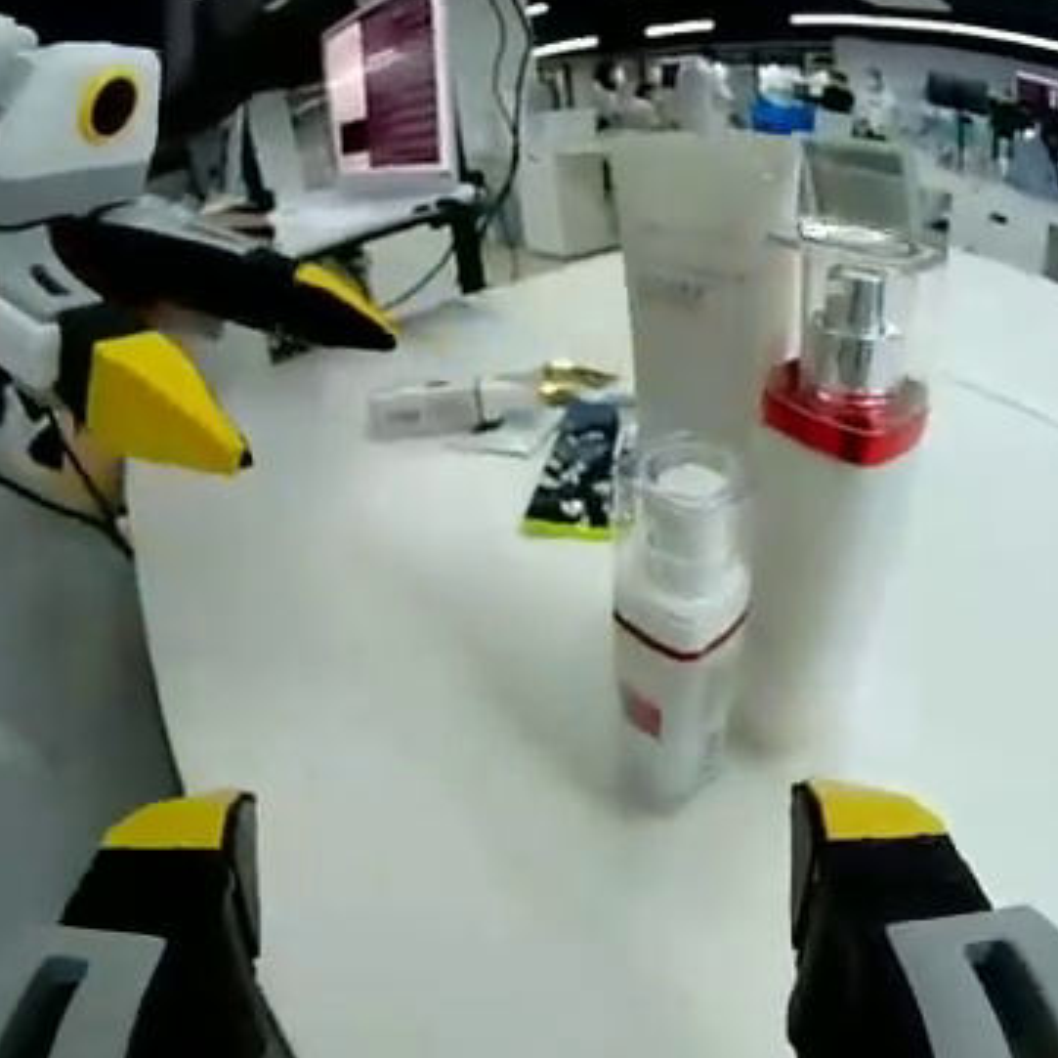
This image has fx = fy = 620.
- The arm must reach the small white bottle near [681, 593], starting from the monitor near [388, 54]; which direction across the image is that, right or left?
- Right
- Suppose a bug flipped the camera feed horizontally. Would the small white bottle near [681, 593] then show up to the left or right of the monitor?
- Left
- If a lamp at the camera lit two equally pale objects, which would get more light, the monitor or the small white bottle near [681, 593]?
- The small white bottle
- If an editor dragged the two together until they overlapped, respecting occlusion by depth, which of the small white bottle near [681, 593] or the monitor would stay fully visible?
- The small white bottle
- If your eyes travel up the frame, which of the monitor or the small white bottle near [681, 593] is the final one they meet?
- The monitor
